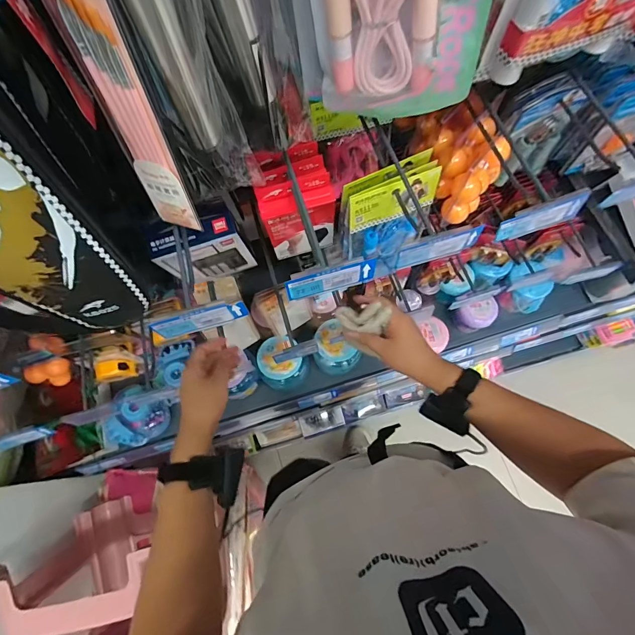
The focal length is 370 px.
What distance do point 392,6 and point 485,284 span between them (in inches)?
25.86

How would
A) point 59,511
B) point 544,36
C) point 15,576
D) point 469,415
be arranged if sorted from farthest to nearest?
point 59,511, point 15,576, point 469,415, point 544,36

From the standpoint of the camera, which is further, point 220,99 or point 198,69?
point 220,99

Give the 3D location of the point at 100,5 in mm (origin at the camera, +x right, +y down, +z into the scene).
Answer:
(-127, -183, 216)

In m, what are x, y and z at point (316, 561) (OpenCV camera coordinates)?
(-0.001, 0.200, 0.302)

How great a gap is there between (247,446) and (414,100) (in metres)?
1.141

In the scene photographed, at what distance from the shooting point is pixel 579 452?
409 mm

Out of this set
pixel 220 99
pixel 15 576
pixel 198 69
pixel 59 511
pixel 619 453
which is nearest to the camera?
pixel 198 69

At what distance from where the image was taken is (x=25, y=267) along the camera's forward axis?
34.3 centimetres

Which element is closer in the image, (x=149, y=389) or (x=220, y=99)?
(x=220, y=99)

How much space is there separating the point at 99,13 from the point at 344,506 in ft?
1.432

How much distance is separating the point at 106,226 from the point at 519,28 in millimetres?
466

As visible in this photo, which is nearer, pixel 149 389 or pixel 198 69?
pixel 198 69

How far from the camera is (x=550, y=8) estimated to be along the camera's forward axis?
32.9cm

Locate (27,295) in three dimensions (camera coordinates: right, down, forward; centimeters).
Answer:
(-30.1, -2.3, 38.3)

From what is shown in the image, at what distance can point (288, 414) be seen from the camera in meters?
1.121

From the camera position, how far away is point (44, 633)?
1.732ft

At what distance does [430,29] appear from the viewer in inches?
12.93

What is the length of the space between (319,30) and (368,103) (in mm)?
87

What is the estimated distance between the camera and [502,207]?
78.8 centimetres

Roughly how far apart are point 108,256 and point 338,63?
30.1cm

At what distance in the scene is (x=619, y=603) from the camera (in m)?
0.184

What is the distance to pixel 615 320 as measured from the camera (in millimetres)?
1206
